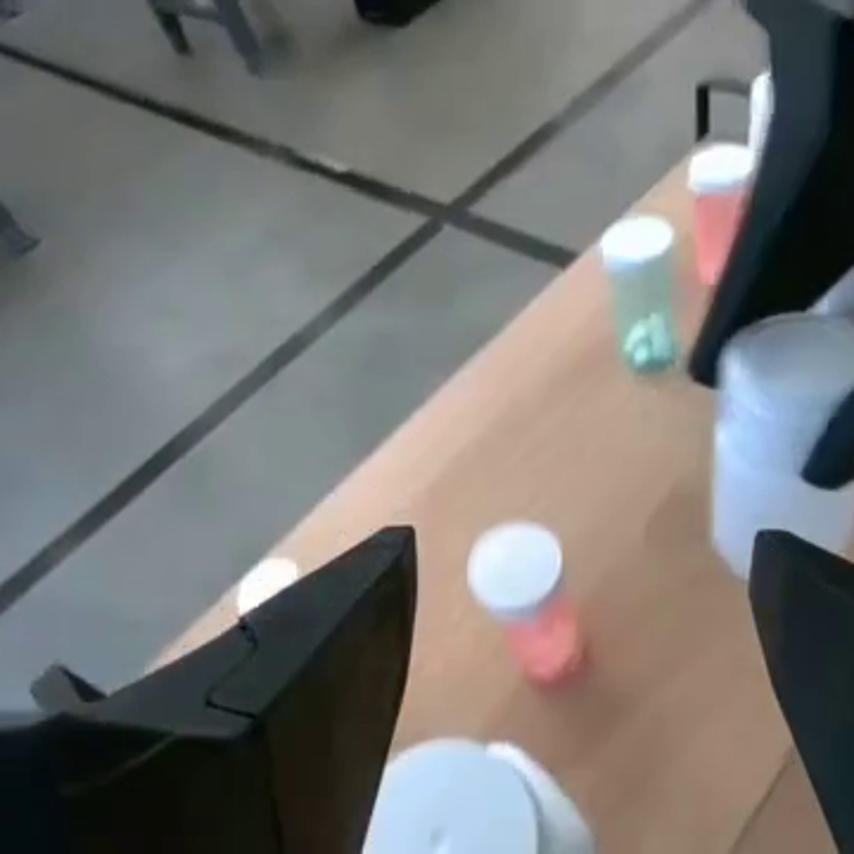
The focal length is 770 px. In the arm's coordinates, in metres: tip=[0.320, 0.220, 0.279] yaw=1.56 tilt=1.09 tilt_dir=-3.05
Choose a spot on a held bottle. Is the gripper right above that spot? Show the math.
Held bottle: at (784, 451)
Spot straight below the gripper: (672, 835)
Gap right in the picture ≈ 0.035 m
Gap up in the picture ≈ 0.038 m
Picture right, in the arm's axes = (cos(yaw), sin(yaw)) = (cos(1.56), sin(1.56)) = (0.011, 1.000)
Picture up, in the arm's axes = (-sin(yaw), cos(yaw)) = (-1.000, 0.011)
Move = gap right · picture right + gap up · picture up = 0.035 · (0.011, 1.000) + 0.038 · (-1.000, 0.011) = (-0.038, 0.035) m
Goal = tip + move = (0.320, 0.220) + (-0.038, 0.035) = (0.282, 0.255) m
Length of the move = √((-0.038)² + 0.035²) = 0.052 m
Lined up (within 0.02 m)? 0.052 ≥ 0.02, so no
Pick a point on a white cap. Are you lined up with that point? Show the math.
White cap: at (466, 795)
Spot straight below the gripper: (672, 835)
Gap right in the picture ≈ -0.036 m
Gap up in the picture ≈ -0.011 m (as if seen from straight overhead; perspective puts the point's pixel above the landing spot)
Picture right, in the arm's axes = (cos(yaw), sin(yaw)) = (cos(1.56), sin(1.56)) = (0.011, 1.000)
Picture up, in the arm's axes = (-sin(yaw), cos(yaw)) = (-1.000, 0.011)
Move = gap right · picture right + gap up · picture up = -0.036 · (0.011, 1.000) + (-0.011) · (-1.000, 0.011) = (0.011, -0.036) m
Goal = tip + move = (0.320, 0.220) + (0.011, -0.036) = (0.331, 0.184) m
Length of the move = √(0.011² + (-0.036)²) = 0.038 m
Lined up (within 0.02 m)? 0.038 ≥ 0.02, so no
